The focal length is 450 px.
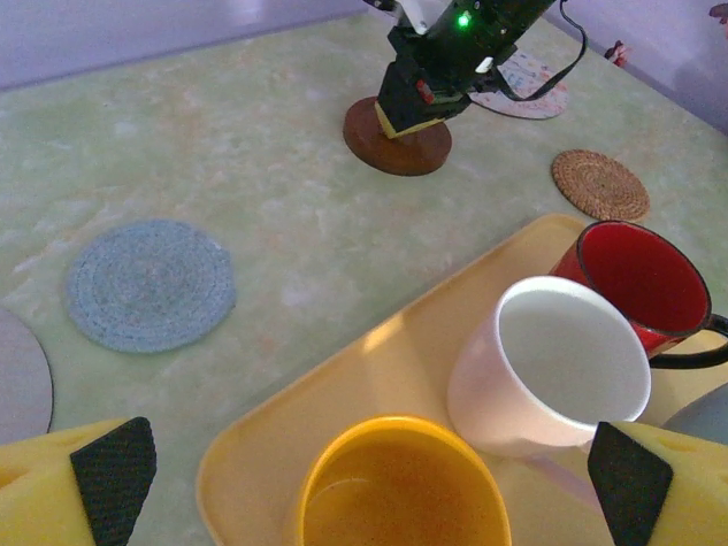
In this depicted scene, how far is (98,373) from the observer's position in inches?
10.54

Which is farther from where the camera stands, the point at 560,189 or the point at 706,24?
the point at 706,24

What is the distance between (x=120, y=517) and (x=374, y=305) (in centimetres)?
25.3

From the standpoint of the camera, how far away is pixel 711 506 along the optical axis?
0.214ft

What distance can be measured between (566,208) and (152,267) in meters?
0.375

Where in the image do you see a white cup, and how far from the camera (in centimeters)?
(554, 366), 27.0 centimeters

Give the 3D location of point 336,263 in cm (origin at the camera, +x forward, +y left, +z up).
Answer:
(35.0, 2.1, 0.7)

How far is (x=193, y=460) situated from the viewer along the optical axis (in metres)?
0.251

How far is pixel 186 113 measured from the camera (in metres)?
0.416

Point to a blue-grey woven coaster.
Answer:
(150, 285)

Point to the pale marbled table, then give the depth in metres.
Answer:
(284, 170), 0.397 metres

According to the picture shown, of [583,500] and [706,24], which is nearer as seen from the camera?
[583,500]

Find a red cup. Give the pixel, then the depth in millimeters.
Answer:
(641, 279), 324 millimeters

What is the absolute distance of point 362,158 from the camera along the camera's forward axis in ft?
1.390

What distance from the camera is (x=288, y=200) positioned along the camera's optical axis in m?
0.377

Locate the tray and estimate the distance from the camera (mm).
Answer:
[388,366], 304 mm

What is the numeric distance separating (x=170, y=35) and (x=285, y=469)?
46.1 cm

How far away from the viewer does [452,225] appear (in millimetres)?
398

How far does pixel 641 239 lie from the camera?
1.020 ft

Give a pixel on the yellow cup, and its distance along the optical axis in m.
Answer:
(401, 486), 0.240 m

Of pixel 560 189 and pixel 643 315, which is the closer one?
pixel 643 315

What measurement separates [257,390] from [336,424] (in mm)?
54

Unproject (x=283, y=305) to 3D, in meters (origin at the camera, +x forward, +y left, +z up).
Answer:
(0.319, 0.057, -0.023)
